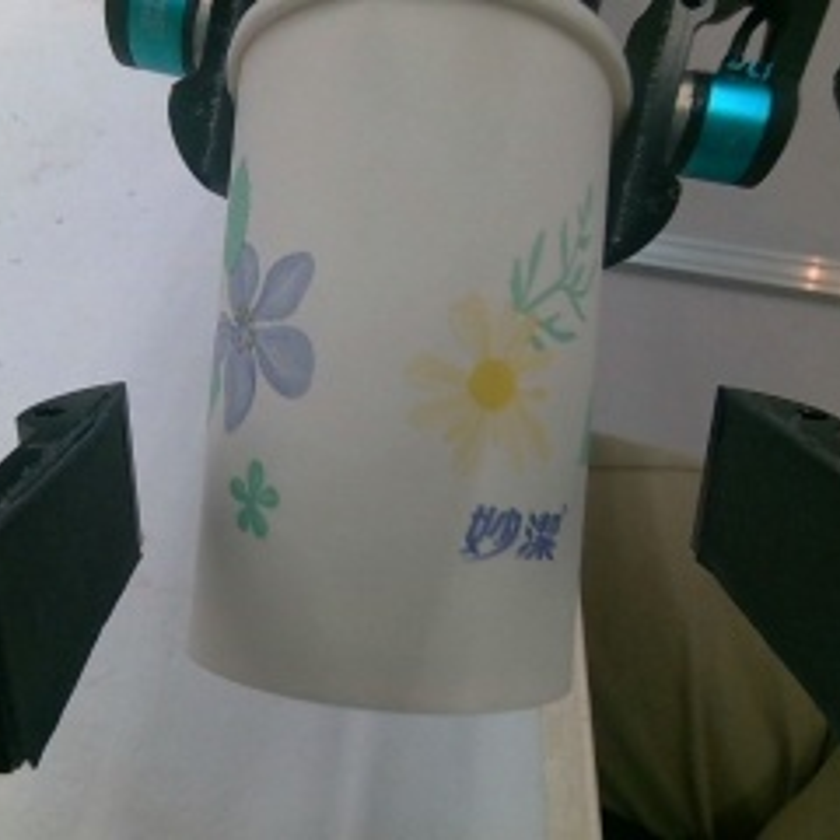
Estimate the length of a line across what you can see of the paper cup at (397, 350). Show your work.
Real size ≈ 3.9 cm
Opposite edges: (217, 339), (591, 363)
Size in pixels = sqrt((591 - 217)^2 + (363 - 339)^2) = 375 px
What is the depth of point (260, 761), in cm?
20.0
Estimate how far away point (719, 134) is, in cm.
9.3
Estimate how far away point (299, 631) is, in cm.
7.2
